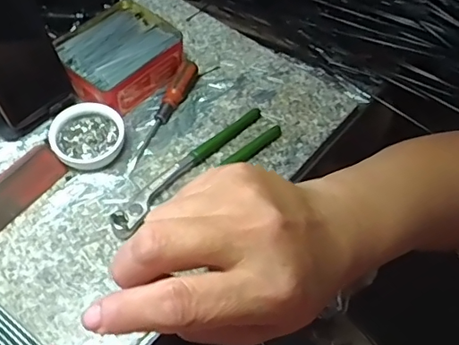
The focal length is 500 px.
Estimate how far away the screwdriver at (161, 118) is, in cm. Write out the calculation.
Edge pixels: (194, 63), (125, 174)
True size across the view ≈ 13.8 cm
Size in pixels = √((194 − 125)² + (174 − 63)²) = 131 px
Depth = focal length × true size / size in pixels = 500 × 13.8 / 131 = 52.7 cm
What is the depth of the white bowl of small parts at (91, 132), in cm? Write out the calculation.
Edge pixels: (47, 136), (125, 136)
True size across the view ≈ 7.9 cm
Size in pixels = 125 − 47 = 78 px
Depth = focal length × true size / size in pixels = 500 × 7.9 / 78 = 50.6 cm
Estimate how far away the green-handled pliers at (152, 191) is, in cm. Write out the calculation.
Edge pixels: (116, 237), (277, 125)
True size across the view ≈ 19.3 cm
Size in pixels = √((277 − 116)² + (237 − 125)²) = 196 px
Depth = focal length × true size / size in pixels = 500 × 19.3 / 196 = 49.2 cm
